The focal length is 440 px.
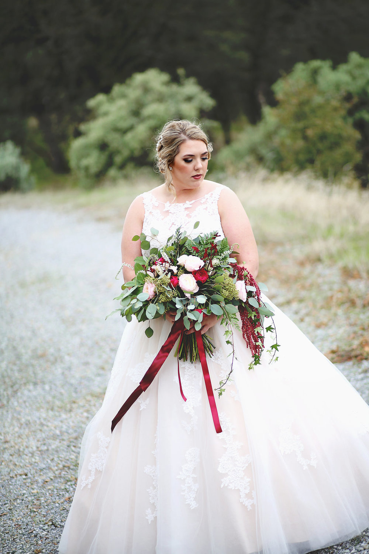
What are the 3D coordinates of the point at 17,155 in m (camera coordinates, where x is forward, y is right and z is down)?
(22.59, -8.54, -6.21)

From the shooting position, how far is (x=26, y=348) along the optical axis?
5969 mm

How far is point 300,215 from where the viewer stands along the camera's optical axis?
1018 centimetres

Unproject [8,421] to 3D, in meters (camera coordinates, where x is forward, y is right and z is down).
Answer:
(4.19, -1.67, 1.37)

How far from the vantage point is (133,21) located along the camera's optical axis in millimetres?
26391

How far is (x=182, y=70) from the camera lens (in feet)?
62.4

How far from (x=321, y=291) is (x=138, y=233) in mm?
4500

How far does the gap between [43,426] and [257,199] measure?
8.88m

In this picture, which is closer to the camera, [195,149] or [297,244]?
[195,149]

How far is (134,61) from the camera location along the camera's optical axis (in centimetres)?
2666

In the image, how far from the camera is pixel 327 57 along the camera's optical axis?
24.5 meters

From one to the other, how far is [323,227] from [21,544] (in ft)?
25.5

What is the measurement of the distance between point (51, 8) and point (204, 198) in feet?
95.2

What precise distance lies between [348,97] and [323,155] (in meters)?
2.87

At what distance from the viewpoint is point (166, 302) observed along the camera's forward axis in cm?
223

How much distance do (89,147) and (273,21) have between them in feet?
49.1

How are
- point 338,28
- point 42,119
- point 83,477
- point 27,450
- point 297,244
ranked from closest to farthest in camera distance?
point 83,477, point 27,450, point 297,244, point 338,28, point 42,119

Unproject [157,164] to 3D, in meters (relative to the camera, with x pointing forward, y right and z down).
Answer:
(2.76, -0.17, -0.70)

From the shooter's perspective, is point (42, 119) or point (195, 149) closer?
point (195, 149)

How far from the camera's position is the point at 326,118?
47.3 feet

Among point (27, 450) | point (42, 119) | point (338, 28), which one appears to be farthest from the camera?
point (42, 119)

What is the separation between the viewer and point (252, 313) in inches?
92.4

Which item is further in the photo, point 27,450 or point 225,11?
point 225,11
